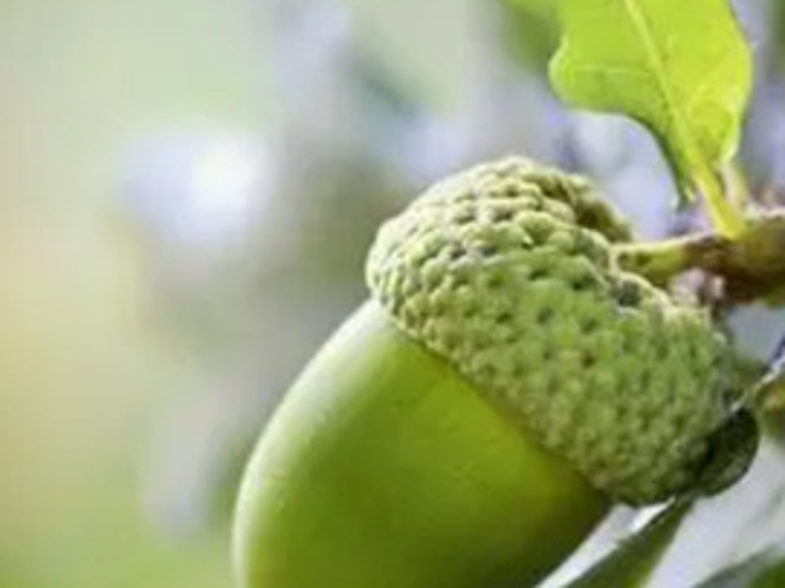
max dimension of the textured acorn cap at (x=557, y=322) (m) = 0.020
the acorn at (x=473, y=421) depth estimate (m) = 0.207
